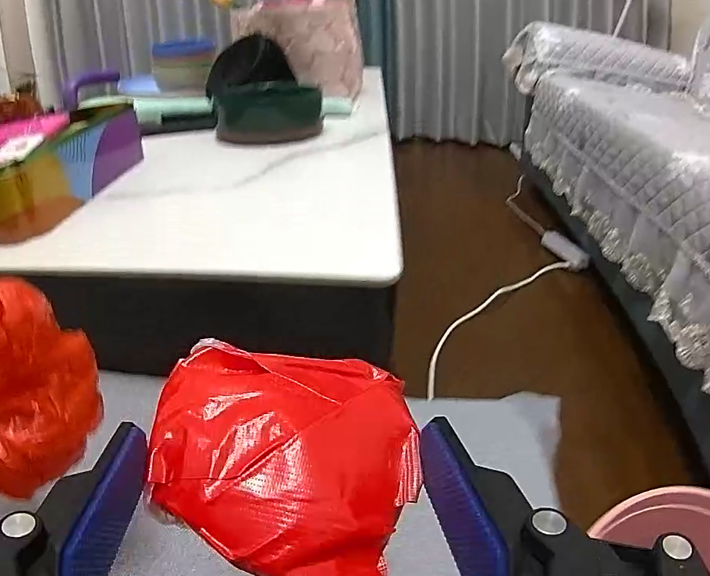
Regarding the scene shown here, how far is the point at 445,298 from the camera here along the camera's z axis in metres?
1.026

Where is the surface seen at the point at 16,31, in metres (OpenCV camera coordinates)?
(-1.319, -1.090, 1.384)

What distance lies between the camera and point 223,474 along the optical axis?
103 millimetres

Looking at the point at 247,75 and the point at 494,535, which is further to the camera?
the point at 247,75

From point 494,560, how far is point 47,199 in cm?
42.6

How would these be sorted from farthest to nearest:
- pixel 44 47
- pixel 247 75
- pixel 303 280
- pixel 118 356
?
1. pixel 44 47
2. pixel 247 75
3. pixel 118 356
4. pixel 303 280

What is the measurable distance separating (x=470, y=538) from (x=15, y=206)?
40.9 cm

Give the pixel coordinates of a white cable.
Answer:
(479, 309)

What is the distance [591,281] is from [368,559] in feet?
3.815

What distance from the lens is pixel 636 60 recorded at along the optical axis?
134.7cm

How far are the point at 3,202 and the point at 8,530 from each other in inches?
14.49

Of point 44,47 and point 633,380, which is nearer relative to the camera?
point 633,380

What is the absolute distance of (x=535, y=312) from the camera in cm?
98.9

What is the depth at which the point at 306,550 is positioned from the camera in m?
0.095

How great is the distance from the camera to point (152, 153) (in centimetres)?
54.9

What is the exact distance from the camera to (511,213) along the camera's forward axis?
1441 mm

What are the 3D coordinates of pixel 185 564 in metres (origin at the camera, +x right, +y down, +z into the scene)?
(-0.091, 0.156, 0.225)

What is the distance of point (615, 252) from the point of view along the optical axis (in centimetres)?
92.1
